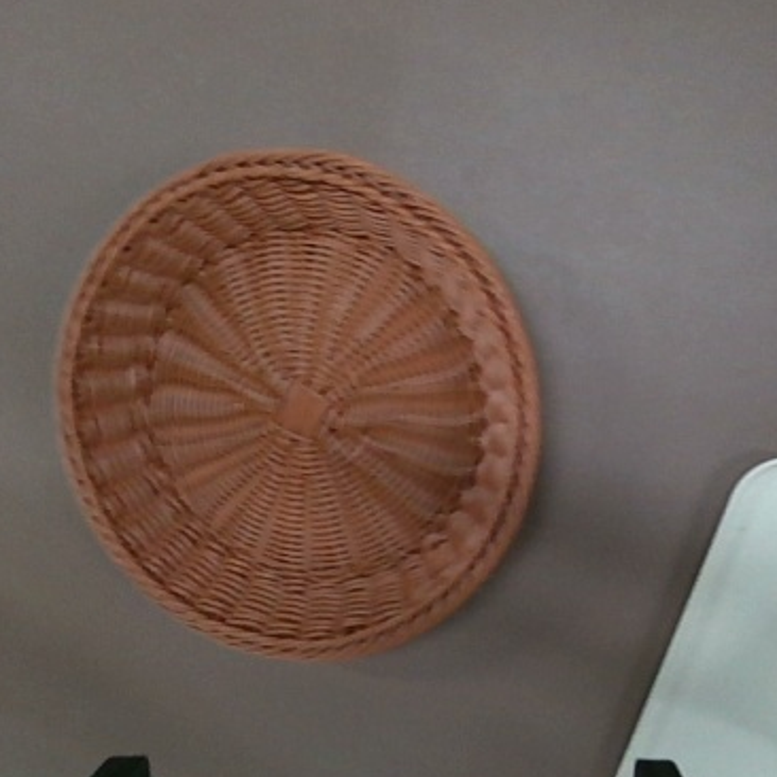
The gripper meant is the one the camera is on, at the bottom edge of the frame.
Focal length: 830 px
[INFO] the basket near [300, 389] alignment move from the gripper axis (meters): left by 0.084, then up by 0.067
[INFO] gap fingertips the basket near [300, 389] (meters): 0.374
